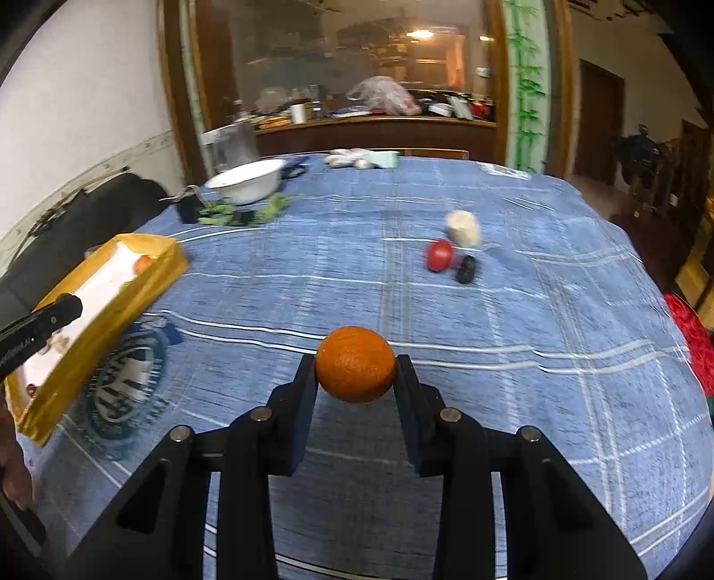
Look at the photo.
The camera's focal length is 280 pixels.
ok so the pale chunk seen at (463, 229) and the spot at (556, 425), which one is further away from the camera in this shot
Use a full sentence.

Checking the pale chunk seen at (463, 229) against the spot at (556, 425), the farther from the camera turns out to be the pale chunk seen at (463, 229).

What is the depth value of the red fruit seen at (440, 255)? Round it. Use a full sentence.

The red fruit seen at (440, 255) sits 24cm from the camera.

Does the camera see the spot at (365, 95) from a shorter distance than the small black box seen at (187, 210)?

no

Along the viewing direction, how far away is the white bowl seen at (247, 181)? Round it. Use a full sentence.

The distance from the camera to the white bowl seen at (247, 181) is 40cm.

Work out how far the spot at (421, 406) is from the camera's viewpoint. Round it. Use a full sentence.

The camera sees the spot at (421, 406) at a depth of 8cm.

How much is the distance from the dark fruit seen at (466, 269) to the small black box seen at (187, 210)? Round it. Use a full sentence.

As the crow flies, the dark fruit seen at (466, 269) to the small black box seen at (187, 210) is 44cm.

